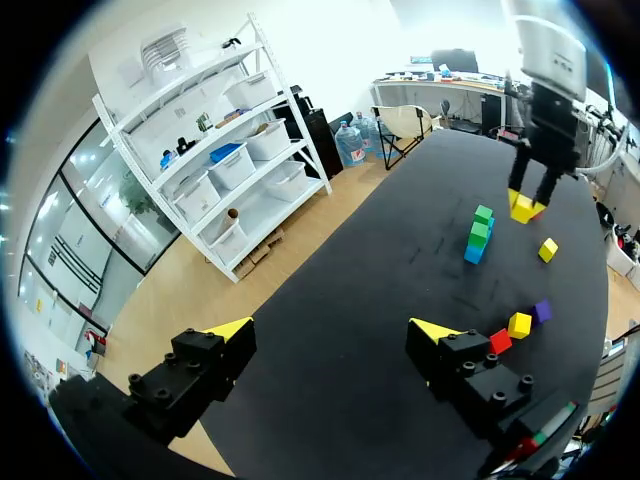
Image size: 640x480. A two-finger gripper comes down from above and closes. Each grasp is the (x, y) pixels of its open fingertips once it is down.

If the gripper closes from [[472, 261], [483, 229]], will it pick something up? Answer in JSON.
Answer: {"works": true}

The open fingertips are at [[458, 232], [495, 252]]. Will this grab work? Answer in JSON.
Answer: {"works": true}

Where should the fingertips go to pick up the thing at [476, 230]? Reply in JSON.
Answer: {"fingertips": [[463, 239], [489, 248]]}

